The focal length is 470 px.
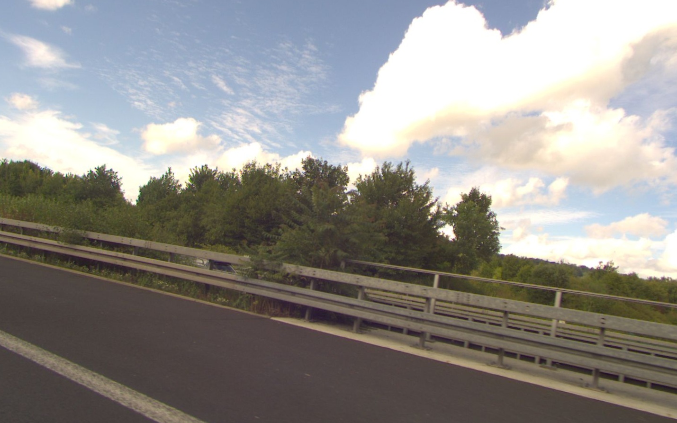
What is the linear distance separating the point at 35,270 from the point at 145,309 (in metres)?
5.19

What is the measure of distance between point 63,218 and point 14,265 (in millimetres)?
2202

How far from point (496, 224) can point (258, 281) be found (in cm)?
3181

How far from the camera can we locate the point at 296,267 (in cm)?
955

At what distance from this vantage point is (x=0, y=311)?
21.1ft

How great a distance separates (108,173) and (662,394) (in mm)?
58354

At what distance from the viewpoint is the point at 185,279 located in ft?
35.3

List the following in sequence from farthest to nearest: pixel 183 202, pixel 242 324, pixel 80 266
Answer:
1. pixel 183 202
2. pixel 80 266
3. pixel 242 324

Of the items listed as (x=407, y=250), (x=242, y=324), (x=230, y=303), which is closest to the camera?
(x=242, y=324)

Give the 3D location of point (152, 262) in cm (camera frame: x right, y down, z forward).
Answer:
(-457, 121, 1122)

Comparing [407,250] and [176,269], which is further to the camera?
[407,250]

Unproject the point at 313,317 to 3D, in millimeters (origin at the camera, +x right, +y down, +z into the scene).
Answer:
(-534, 2163, 9771)

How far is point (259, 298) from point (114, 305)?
2.90 metres

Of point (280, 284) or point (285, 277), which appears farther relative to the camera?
point (285, 277)

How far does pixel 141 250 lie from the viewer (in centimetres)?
1256

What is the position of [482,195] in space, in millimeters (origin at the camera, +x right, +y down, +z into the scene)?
(14017, -1456, 46607)

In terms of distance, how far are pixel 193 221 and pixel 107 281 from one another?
1176 inches

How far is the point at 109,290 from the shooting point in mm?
9882

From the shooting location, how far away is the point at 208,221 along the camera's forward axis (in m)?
40.3

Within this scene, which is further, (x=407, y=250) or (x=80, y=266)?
(x=407, y=250)

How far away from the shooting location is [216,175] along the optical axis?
5787 centimetres

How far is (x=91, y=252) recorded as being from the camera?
12409mm

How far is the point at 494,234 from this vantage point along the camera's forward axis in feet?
131
